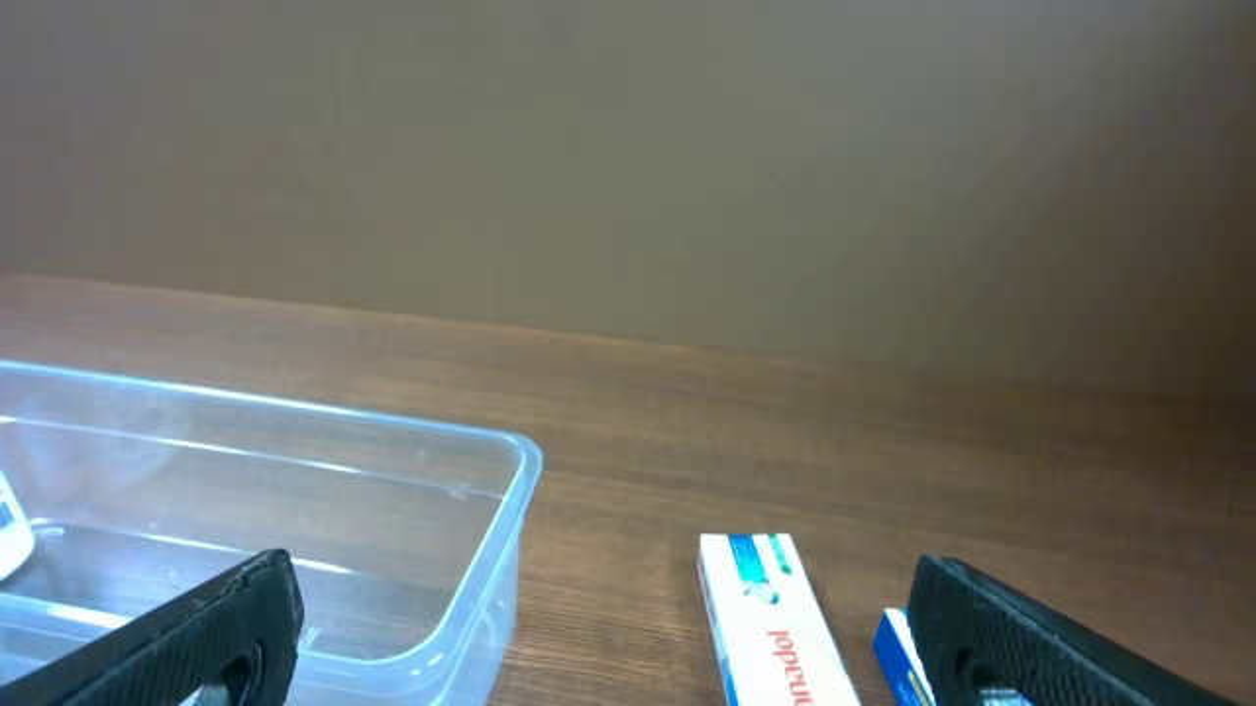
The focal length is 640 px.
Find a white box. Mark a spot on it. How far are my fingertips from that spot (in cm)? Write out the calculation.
Where the fingertips would meet: at (620, 584), depth ≈ 9.5 cm
White box: at (776, 626), depth ≈ 30.0 cm
Ahead = object depth - fingertip depth = 30.0 - 9.5 = 20.5 cm
Right of the fingertips ≈ 7.3 cm
Down from the fingertips ≈ 9.6 cm
Distance = sqrt(ahead^2 + right^2 + down^2) = sqrt(20.5^2 + 7.3^2 + 9.6^2) = 23.8 cm
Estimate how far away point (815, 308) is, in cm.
60.6
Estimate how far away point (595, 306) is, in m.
0.63
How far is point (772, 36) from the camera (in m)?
0.51
